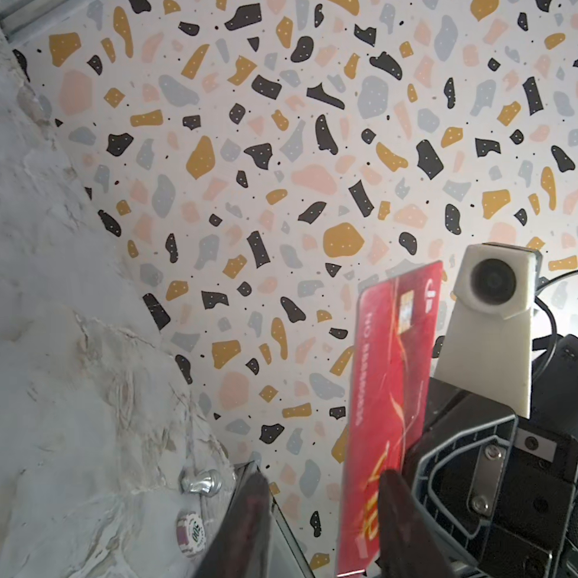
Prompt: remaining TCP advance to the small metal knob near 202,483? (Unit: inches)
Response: That'd be 9.9 in.

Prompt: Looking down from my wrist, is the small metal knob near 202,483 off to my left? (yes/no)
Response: Yes

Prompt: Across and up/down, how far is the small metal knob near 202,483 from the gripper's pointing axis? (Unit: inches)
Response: In the gripper's own frame, pointing the fingers straight at the small metal knob near 202,483 calls for a shift of 5.7 in to the left and 13.4 in down.

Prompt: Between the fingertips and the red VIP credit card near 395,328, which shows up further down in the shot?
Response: In the shot, the fingertips appear further down.

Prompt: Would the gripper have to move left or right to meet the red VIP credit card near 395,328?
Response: Right, judging by the image.

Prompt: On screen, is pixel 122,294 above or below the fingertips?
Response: Pixel 122,294 appears above the fingertips in the frame.

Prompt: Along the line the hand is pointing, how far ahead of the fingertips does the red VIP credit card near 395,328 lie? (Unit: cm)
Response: The red VIP credit card near 395,328 is 2.3 cm ahead.

